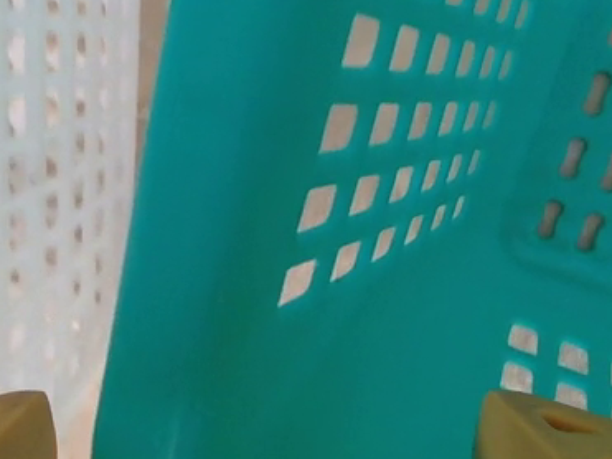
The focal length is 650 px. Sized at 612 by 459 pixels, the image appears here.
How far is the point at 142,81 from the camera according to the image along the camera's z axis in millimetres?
176

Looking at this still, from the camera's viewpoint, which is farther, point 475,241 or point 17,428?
point 475,241

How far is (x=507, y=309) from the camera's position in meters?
0.162

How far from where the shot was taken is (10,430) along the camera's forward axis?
0.263 feet

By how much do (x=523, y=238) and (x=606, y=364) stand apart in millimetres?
34

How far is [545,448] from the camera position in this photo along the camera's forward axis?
77 millimetres

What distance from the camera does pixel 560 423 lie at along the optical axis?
8.5 centimetres

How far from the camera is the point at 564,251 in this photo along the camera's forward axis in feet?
0.530

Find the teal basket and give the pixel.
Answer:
(233, 291)

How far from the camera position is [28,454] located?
86 mm

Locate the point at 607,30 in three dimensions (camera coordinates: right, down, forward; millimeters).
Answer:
(65, -43, 142)

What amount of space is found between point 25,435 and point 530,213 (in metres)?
0.124

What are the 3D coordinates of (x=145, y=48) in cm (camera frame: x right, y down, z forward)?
(-4.4, -5.0, 17.3)

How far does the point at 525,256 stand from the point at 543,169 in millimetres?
22

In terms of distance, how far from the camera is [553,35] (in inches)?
5.76
